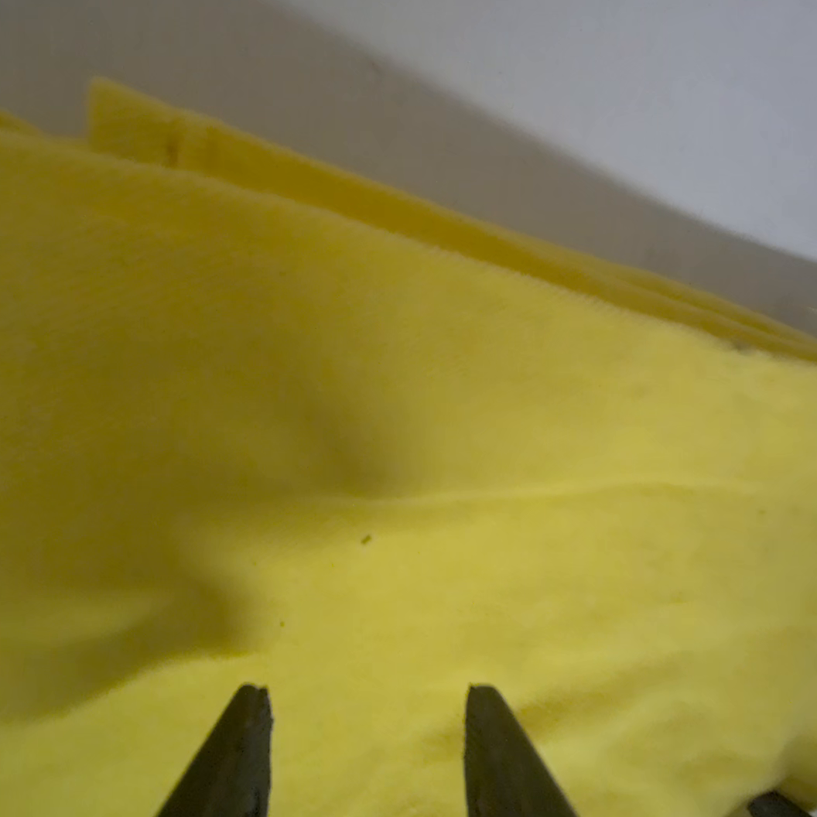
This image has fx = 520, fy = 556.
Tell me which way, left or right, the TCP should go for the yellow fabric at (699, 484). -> right
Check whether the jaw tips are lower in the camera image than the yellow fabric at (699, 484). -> yes
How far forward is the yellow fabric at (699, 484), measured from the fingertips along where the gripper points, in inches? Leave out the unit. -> 2.4
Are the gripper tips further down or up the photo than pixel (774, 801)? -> up
